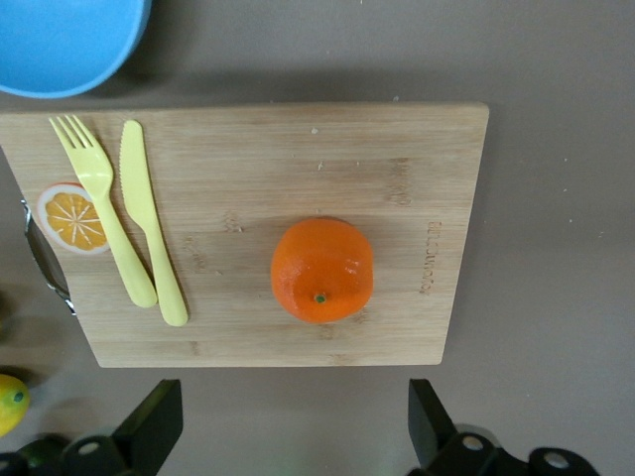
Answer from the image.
### How far must the end effector travel sideways and vertically to aim directly at the pale yellow fork at (100,202)? Use cm. No need to be exact. Answer in a sentence.
In the wrist camera view, aligning the jaws with the pale yellow fork at (100,202) takes a move of 15cm left and 8cm up.

### gripper pushed 28cm where it points... still short of the pale yellow fork at (100,202)?
No

